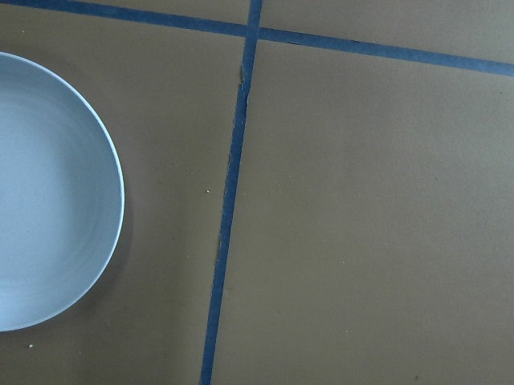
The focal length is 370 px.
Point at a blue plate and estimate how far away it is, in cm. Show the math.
Pixel: (49, 193)
Endpoints: (62, 79), (62, 311)
Apparent size = 311 - 79 = 232 px
Real size ≈ 18.9 cm
Depth = focal length × real size / apparent size = 370 × 18.9 / 232 = 30.1 cm
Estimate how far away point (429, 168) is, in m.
0.329
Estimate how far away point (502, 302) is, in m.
0.343
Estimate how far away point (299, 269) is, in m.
0.335
